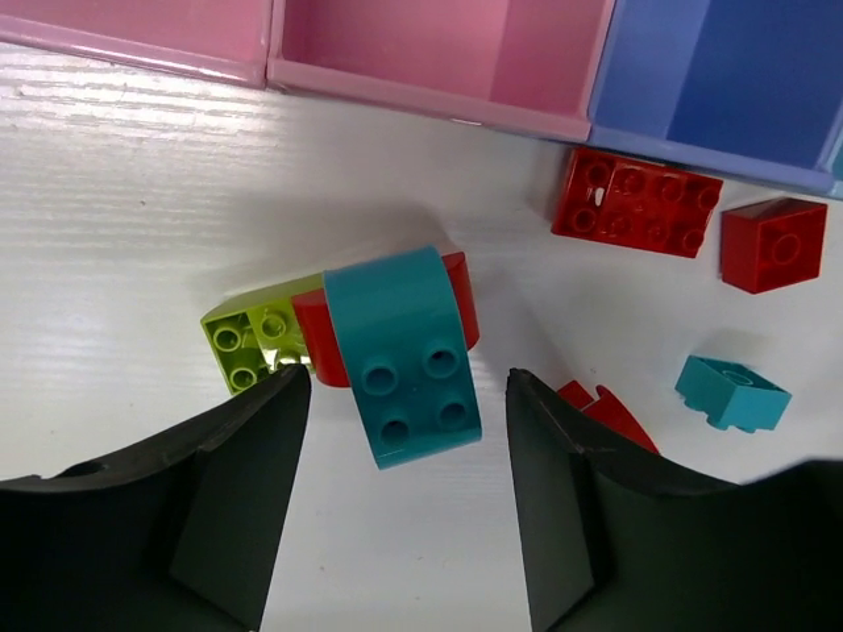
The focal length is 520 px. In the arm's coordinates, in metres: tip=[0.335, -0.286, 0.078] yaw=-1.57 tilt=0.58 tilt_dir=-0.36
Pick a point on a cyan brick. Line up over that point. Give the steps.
Cyan brick: at (402, 356)
Going straight down, the gripper lands at: (400, 378)
Gap right in the image ≈ -0.002 m
Gap up in the image ≈ 0.012 m
Image right, in the arm's axes = (cos(yaw), sin(yaw)) = (cos(-1.57), sin(-1.57)) = (0.001, -1.000)
Image up, in the arm's axes = (-sin(yaw), cos(yaw)) = (1.000, 0.001)
Move = gap right × image right + gap up × image up = -0.002 × (0.001, -1.000) + 0.012 × (1.000, 0.001) = (0.012, 0.002) m
Goal = tip + move = (0.335, -0.286) + (0.012, 0.002) = (0.347, -0.284) m
Length of the move = √(0.012² + 0.002²) = 0.012 m
Lined up before moving (within 0.02 m)? 0.012 < 0.02, so yes
